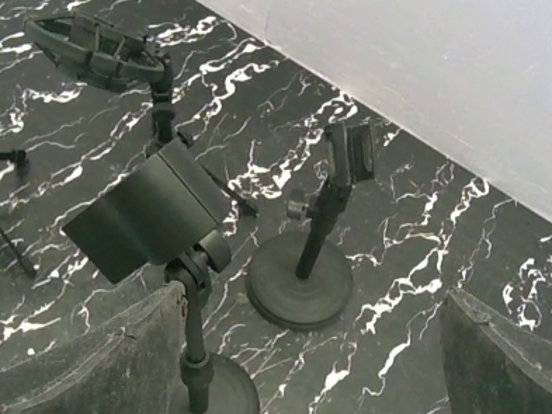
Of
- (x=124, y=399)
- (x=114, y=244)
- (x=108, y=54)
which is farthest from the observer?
(x=108, y=54)

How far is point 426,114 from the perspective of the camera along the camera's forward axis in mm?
715

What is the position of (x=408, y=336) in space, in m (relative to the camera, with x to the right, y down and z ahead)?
(0.141, 0.138, 0.574)

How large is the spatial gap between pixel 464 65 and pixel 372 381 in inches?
14.82

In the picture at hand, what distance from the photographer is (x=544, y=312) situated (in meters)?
0.607

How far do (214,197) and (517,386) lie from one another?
0.167 metres

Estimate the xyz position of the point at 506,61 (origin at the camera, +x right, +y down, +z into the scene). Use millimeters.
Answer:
(258, -164, 604)

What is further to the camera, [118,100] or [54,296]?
[118,100]

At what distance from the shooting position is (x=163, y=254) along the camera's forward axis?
23.8cm

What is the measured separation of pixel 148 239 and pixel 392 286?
0.421 m

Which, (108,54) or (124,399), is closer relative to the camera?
(124,399)

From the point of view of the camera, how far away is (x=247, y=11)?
0.808 m

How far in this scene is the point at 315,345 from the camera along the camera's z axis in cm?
55.8

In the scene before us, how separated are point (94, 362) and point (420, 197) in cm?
62.9

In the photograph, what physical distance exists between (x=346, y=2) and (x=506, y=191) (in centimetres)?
31.9

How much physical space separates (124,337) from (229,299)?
477 mm

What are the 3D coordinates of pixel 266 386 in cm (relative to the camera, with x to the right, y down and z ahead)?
(-0.9, 17.4, 52.9)

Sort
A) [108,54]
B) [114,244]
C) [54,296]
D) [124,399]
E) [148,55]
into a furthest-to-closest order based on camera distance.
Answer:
[54,296] > [148,55] > [108,54] > [114,244] > [124,399]

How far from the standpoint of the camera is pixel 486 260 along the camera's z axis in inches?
25.20

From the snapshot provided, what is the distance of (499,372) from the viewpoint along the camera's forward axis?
0.319 feet

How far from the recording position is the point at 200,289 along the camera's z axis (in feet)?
0.971

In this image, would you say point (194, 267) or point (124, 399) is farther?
point (194, 267)

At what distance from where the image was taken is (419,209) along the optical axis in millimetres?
672
